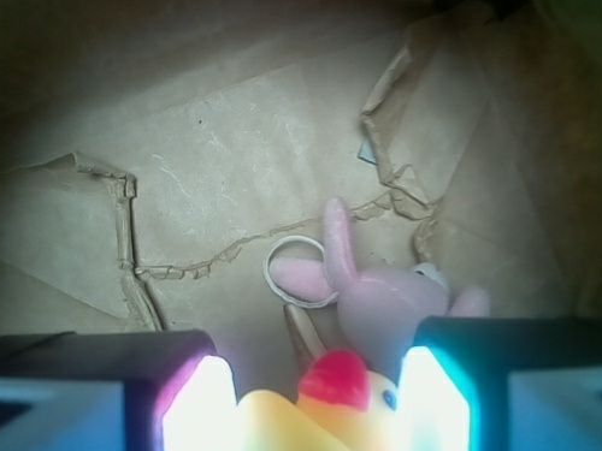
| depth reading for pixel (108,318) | 15.1 cm. |
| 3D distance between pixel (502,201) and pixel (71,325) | 17.7 cm. |
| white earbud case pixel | Not found. |
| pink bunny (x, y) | (383,294) |
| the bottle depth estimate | Not in view. |
